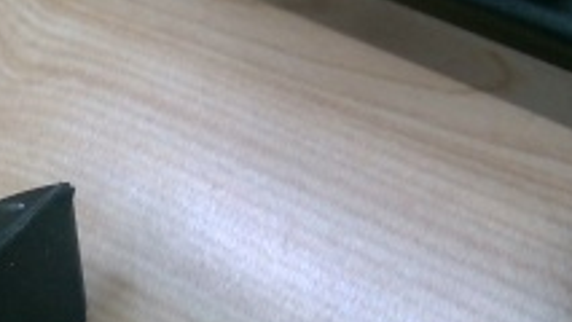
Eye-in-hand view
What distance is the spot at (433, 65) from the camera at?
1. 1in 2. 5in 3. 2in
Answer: 2. 5in
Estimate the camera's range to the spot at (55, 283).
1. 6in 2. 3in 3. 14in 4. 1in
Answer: 2. 3in
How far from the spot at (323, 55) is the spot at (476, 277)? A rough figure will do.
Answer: 2in
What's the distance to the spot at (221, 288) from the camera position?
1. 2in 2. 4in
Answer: 2. 4in
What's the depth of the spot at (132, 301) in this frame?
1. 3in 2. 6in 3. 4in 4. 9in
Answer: 3. 4in
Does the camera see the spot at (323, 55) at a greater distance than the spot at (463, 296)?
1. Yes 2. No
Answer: 1. Yes
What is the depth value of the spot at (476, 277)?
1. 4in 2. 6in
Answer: 1. 4in
